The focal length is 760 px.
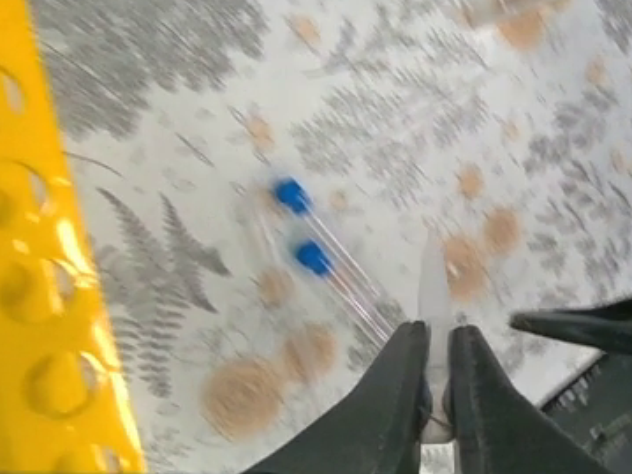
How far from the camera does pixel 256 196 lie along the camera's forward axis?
0.392 metres

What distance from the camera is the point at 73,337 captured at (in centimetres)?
26.6

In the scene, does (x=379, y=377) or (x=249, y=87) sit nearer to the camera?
(x=379, y=377)

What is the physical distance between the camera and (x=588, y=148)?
19.63 inches

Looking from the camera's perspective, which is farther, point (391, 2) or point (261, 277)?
point (391, 2)

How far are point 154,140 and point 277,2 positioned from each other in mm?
98

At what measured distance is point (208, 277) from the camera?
1.251 feet

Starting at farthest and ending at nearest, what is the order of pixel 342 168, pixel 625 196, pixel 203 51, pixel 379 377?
pixel 625 196 → pixel 342 168 → pixel 203 51 → pixel 379 377

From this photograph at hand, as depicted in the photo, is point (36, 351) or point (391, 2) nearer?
point (36, 351)

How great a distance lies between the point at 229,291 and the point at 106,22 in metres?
0.136

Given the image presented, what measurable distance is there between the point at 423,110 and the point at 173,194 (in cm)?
15.3

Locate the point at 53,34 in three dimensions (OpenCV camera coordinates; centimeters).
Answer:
(-11.2, -8.8, 35.3)

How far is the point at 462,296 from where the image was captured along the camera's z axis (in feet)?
1.468

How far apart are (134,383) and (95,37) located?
15.7cm

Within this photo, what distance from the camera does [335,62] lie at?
1.358 feet

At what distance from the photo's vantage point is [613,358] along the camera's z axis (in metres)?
0.502

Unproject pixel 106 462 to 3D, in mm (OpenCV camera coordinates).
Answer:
(-69, 76, 269)

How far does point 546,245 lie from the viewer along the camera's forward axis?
48.0 cm

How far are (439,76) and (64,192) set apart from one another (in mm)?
249

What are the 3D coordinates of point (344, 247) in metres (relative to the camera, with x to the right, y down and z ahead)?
(0.017, 0.006, 0.413)

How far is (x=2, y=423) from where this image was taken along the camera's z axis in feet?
0.843

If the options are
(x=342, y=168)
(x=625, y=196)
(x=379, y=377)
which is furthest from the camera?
(x=625, y=196)
